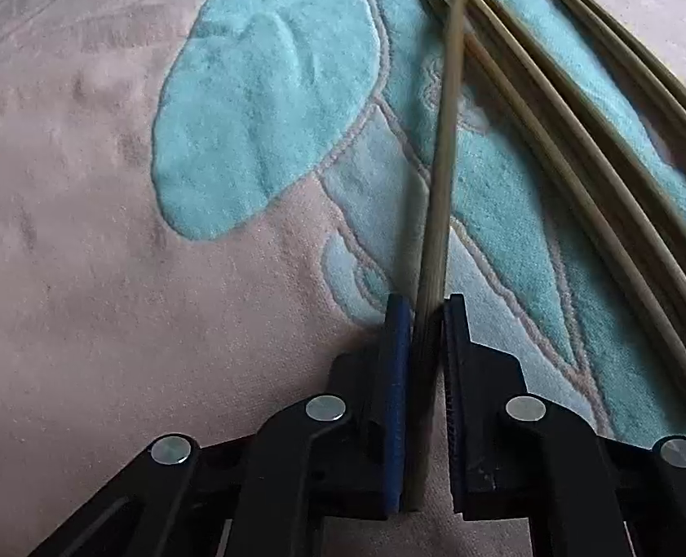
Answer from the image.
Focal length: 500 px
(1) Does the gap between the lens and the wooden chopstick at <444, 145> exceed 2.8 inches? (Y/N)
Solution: Y
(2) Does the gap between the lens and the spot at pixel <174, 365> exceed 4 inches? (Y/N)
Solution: Y
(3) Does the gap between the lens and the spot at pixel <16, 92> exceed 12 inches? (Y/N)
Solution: N
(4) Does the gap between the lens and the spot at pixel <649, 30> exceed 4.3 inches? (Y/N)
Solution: Y
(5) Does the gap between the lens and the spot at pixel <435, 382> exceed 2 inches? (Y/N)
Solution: Y
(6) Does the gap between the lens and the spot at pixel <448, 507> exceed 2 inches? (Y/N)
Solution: Y
